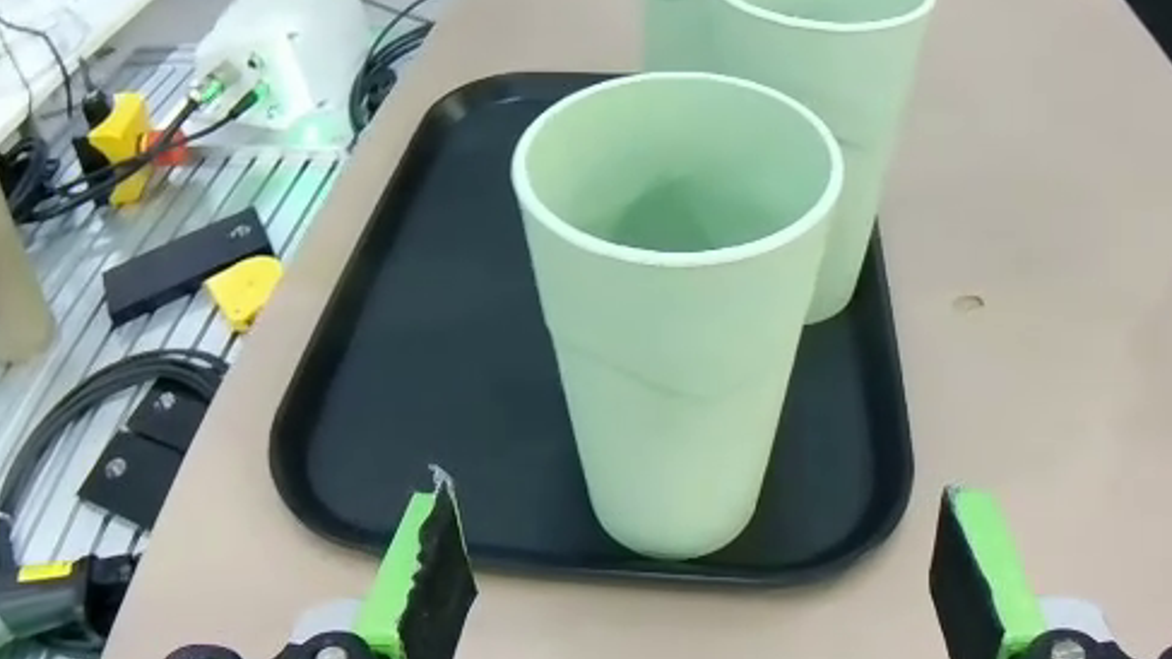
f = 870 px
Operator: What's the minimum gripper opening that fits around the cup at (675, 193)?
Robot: about 0.075 m
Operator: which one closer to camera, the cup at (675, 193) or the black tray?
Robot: the cup
